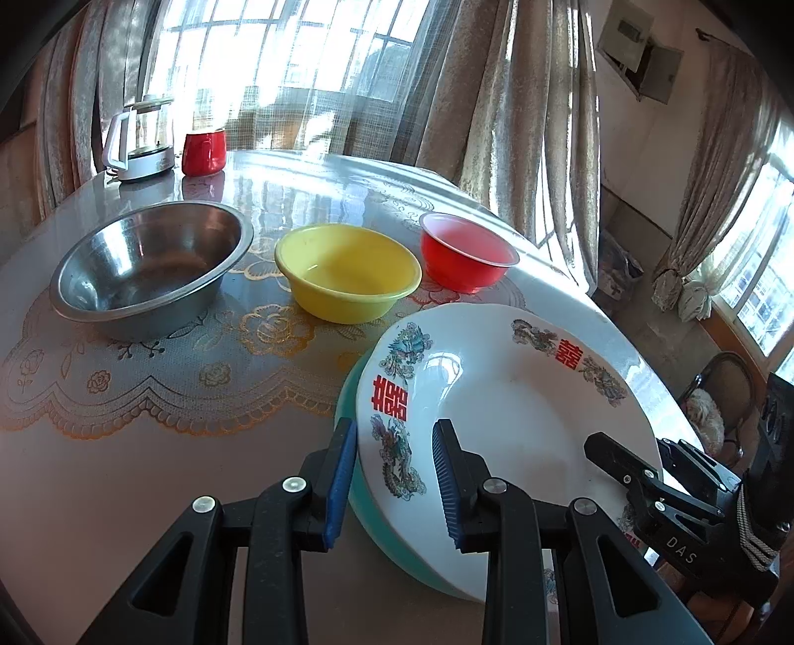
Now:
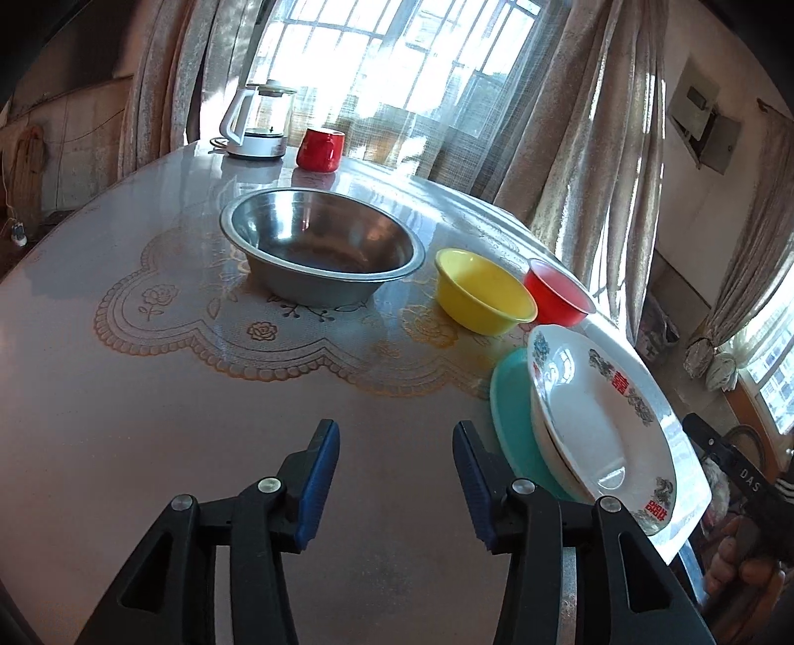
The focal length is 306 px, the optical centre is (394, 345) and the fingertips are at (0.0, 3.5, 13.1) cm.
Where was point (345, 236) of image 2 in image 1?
[181, 246]
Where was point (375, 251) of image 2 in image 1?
[211, 252]
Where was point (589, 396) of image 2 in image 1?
[520, 385]
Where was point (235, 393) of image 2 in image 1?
[68, 459]
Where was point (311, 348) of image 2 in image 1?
[137, 391]
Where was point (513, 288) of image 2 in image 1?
[396, 258]
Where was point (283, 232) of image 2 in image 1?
[123, 266]
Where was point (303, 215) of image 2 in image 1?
[137, 240]
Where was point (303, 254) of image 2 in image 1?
[151, 280]
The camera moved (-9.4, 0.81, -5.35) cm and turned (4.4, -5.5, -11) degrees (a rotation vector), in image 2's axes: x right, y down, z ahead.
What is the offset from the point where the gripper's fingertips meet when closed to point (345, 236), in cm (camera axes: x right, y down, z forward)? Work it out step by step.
Match in image 1: (181, 246)
Lens distortion: too large to triangulate
Estimated depth ≈ 29.1 cm
Right of the camera ≈ -4.9 cm
Down from the camera ≈ -11.0 cm
From the fingertips = (right, down, depth) − fingertips = (-4.9, -11.0, 29.1) − (0.0, 3.5, 13.1) = (-4.9, -14.5, 16.0) cm
Is that point where the fingertips would close? no
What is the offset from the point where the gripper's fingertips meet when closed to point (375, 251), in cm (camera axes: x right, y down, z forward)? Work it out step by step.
Match in image 1: (211, 252)
Lens distortion: too large to triangulate
Estimated depth ≈ 28.7 cm
Right of the camera ≈ -1.8 cm
Down from the camera ≈ -9.1 cm
From the fingertips = (right, down, depth) − fingertips = (-1.8, -9.1, 28.7) − (0.0, 3.5, 13.1) = (-1.8, -12.6, 15.6) cm
Is that point where the fingertips would close? no
